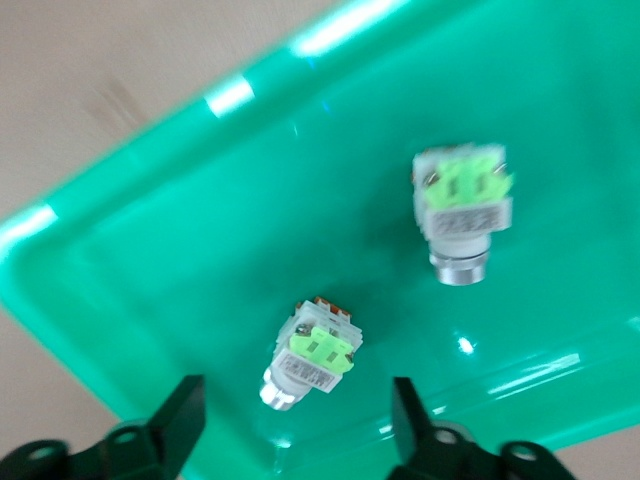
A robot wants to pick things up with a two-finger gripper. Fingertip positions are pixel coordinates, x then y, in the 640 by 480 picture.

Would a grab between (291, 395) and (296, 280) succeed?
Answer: Yes

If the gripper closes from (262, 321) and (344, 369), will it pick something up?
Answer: Yes

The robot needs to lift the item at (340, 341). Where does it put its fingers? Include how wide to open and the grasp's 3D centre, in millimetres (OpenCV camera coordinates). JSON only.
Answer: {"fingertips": [[254, 384], [349, 293]], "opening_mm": 89, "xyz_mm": [-14, 58, 229]}

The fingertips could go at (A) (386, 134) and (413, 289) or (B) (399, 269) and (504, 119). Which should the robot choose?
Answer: B

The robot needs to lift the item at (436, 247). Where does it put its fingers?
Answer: [[394, 221], [514, 203]]

